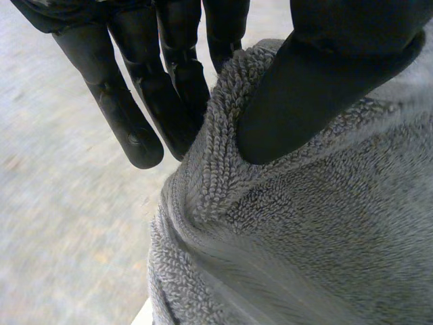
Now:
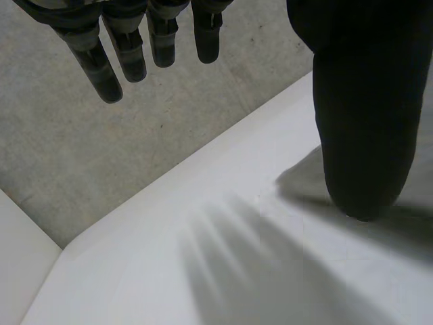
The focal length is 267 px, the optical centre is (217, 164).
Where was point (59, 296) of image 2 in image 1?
out of view
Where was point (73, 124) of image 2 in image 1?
[59, 264]
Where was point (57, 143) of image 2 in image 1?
[47, 290]
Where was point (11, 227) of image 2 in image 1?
out of view
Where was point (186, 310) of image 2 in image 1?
out of view
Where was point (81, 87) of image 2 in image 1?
[56, 224]
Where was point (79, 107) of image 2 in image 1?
[60, 244]
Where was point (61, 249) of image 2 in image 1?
out of view
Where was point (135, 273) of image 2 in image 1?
out of view
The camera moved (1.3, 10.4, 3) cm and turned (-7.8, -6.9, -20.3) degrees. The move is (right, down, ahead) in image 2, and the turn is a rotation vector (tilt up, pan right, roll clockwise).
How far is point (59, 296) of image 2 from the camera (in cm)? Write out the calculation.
In image 1: out of view, so can't triangulate
Depth: about 37.8 cm
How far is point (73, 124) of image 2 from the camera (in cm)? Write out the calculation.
In image 1: (59, 264)
Lens distortion: small
Corrected for the turn = (59, 264) rotated by (7.8, 6.9, 20.3) degrees = (86, 171)
Shift in y = 171 - 124 = 47 px
Pixels from centre = 171 - 164 = 7 px
Depth = (focal length * move down - pixels from centre * move ahead) / shift = (267 * 10.4 - 7 * 3) / 47 = (2776.8 - 21) / 47 = 2755.8 / 47 = 58.6 cm
